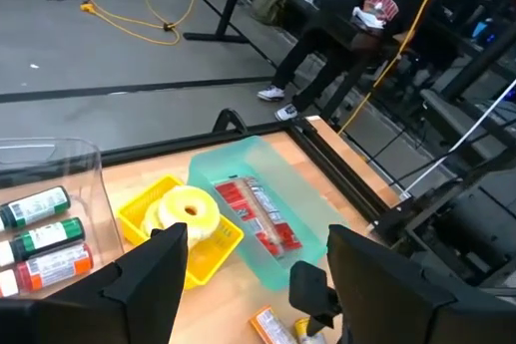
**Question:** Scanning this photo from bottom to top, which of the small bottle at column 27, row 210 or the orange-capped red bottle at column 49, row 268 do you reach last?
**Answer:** the small bottle

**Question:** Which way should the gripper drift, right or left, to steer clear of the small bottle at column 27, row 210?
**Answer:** right

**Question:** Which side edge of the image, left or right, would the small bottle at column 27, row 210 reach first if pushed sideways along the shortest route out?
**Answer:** left

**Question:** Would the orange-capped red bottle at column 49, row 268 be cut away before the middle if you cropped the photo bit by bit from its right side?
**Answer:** no

